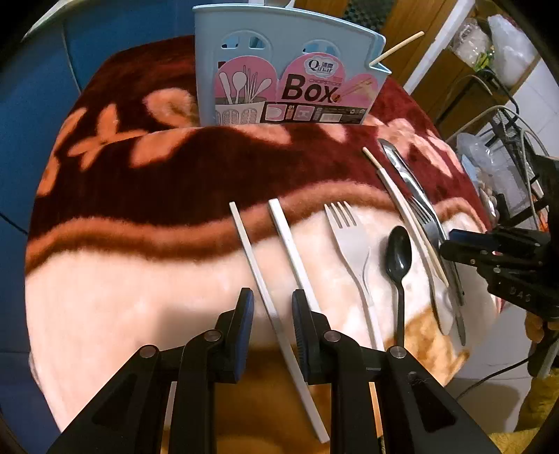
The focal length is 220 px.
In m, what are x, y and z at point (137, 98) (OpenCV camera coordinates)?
(-0.153, -0.156, 0.165)

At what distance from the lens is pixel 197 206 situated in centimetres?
13.6

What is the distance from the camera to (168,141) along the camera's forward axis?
0.485 ft

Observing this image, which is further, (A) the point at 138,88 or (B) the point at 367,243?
(A) the point at 138,88

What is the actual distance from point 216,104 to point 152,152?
0.065m

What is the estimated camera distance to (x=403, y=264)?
0.447ft

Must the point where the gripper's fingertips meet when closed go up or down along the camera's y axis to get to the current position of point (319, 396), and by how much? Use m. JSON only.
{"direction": "down", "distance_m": 0.065}

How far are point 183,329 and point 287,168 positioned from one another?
0.434 ft

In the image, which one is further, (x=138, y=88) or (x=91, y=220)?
(x=138, y=88)

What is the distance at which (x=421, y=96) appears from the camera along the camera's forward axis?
85.2cm

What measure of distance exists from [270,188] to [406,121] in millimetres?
291

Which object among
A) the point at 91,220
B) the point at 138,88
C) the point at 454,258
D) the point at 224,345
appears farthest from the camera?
the point at 138,88

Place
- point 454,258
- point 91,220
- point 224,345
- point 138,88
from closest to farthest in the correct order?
1. point 224,345
2. point 91,220
3. point 454,258
4. point 138,88

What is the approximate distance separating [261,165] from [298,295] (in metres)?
0.098

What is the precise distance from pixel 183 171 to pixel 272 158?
0.068 meters

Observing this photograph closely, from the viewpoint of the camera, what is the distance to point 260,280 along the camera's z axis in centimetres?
12.8

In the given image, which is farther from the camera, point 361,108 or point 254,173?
point 361,108

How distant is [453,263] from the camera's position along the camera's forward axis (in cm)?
15.9

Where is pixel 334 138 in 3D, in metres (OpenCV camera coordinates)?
(0.056, -0.095, 0.184)

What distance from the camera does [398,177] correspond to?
18.4 centimetres

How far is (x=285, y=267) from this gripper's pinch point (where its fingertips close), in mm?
18

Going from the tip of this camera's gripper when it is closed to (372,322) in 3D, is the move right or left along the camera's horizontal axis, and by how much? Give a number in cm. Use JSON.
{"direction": "right", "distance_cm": 6.6}

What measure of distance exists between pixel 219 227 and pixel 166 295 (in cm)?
5.4

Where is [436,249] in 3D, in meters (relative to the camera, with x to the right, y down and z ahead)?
(0.149, 0.009, 0.159)

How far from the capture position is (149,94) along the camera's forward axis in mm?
169

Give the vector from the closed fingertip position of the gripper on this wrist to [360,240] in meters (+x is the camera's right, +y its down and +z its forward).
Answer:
(0.060, -0.034, 0.013)

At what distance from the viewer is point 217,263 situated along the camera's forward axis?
12.6cm
